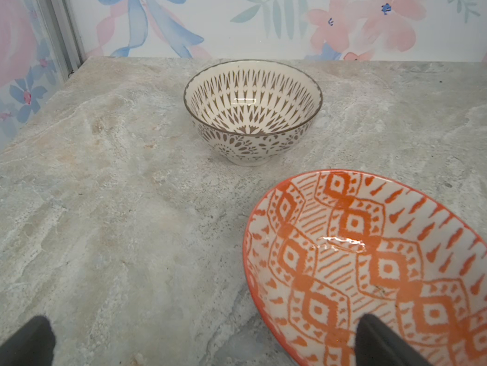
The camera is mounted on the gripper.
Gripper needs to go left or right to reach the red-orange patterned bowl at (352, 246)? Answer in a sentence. The red-orange patterned bowl at (352, 246) lies to the gripper's right.
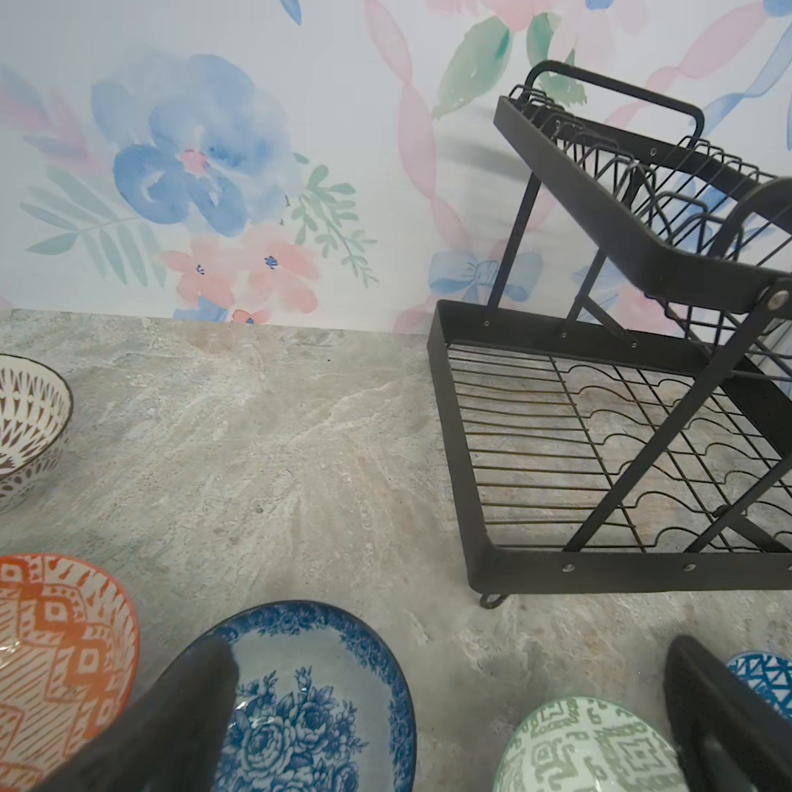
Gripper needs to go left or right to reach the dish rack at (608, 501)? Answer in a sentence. The dish rack at (608, 501) lies to the gripper's right.
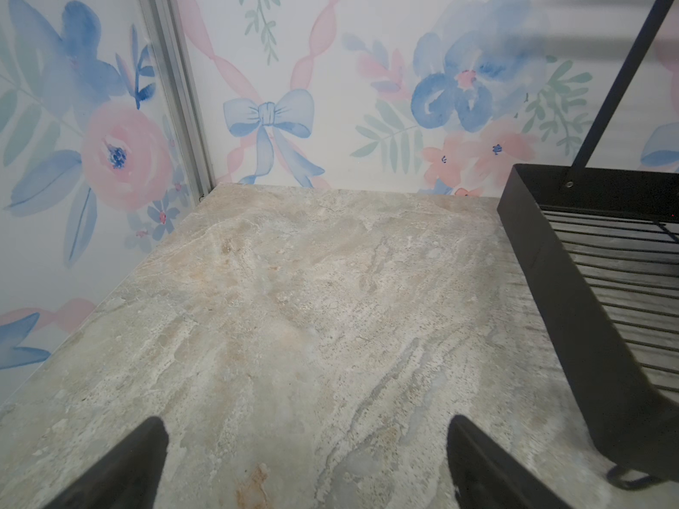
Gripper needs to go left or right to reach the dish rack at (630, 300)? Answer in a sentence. The dish rack at (630, 300) lies to the gripper's right.
